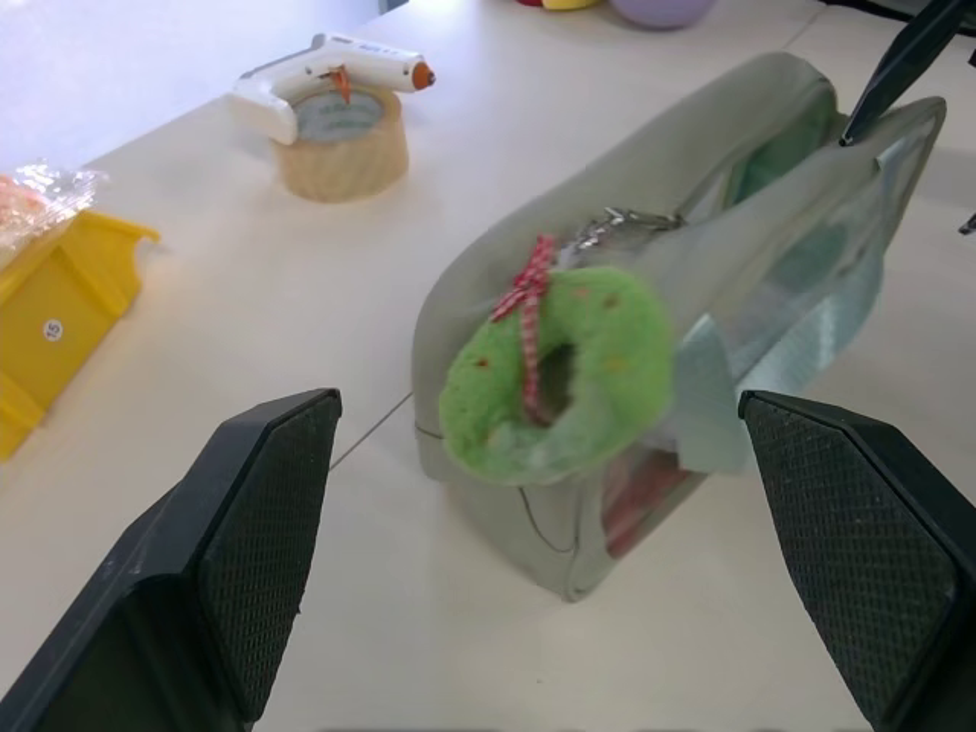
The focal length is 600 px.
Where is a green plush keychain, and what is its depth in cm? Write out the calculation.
Position in the image: (598, 346)
Endpoints: (485, 478), (639, 283)
Size in the image = sqrt((639 - 485)^2 + (478 - 283)^2) = 248 px
Actual size ≈ 6.6 cm
Distance = focal length * actual size / size in the image = 600 * 6.6 / 248 = 16.0 cm
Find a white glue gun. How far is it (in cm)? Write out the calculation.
Position in the image: (340, 60)
Endpoints: (239, 116), (399, 49)
Size in the image = sqrt((399 - 239)^2 + (116 - 49)^2) = 173 px
Actual size ≈ 12.3 cm
Distance = focal length * actual size / size in the image = 600 * 12.3 / 173 = 42.7 cm
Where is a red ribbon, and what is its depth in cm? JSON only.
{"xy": [529, 285], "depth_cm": 16.6}
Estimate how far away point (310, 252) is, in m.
0.413
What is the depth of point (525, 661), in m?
0.251
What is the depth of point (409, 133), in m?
0.502
